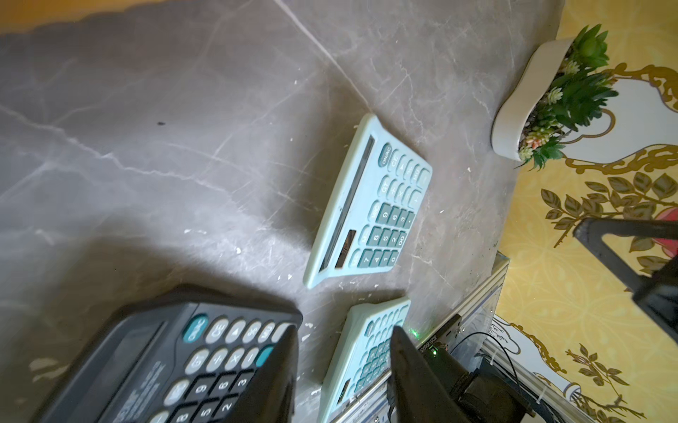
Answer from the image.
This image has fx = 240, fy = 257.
> Suppose the picture is mirrored top-to-bottom. Is the blue calculator at pixel x=385, y=175 then to the left or right of the black calculator at pixel x=168, y=366?
right
> If you faced the camera, which of your ears, left or right, would be farther from the black calculator at pixel x=168, y=366?
left
